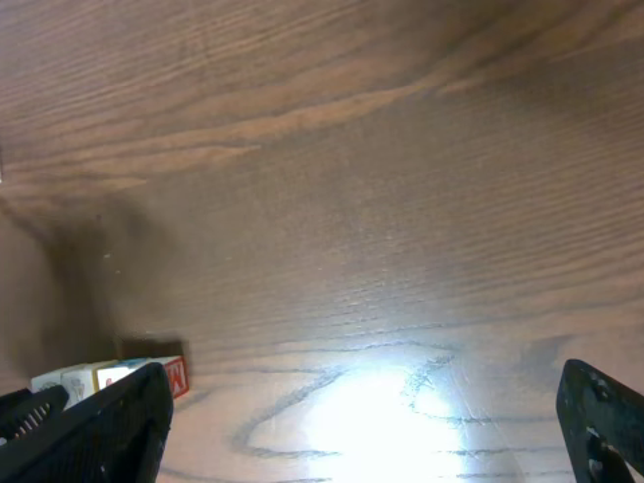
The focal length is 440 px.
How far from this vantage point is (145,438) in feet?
0.291

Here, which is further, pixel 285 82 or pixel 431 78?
pixel 285 82

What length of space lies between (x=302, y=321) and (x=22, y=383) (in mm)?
282

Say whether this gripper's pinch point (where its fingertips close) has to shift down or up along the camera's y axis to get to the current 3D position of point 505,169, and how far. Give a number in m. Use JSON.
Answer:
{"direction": "up", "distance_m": 0.083}

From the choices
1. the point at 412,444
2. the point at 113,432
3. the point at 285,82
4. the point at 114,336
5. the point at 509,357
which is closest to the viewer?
the point at 113,432

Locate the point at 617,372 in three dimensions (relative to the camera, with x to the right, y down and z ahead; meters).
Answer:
(0.193, 0.085, 0.267)

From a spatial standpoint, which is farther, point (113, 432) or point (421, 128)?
point (421, 128)

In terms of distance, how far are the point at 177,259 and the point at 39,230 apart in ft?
0.477

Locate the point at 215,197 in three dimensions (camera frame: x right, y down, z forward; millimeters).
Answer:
(-84, -35, 356)

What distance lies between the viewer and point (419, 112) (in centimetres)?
30.5

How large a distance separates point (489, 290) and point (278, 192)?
171 mm

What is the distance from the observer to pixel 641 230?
262 millimetres

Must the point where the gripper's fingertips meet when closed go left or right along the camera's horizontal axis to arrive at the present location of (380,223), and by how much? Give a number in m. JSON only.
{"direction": "right", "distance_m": 0.035}

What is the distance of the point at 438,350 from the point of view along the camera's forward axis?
303mm

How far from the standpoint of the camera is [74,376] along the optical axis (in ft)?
1.194

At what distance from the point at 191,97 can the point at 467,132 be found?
0.221 meters

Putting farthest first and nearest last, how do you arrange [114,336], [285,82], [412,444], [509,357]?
[114,336] > [285,82] > [412,444] > [509,357]

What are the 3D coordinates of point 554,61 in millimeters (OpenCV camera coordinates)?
(156, -121, 277)

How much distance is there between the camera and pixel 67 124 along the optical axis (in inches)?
15.79

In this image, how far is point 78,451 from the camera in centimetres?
6.9

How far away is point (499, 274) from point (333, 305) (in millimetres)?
121

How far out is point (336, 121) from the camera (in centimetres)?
32.4

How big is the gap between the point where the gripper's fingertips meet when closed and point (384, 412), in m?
0.242

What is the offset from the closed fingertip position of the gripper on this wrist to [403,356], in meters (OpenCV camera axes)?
(0.052, 0.048, 0.216)

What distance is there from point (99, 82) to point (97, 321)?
0.207 meters

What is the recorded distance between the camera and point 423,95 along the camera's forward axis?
0.998ft

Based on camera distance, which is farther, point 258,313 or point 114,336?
point 114,336
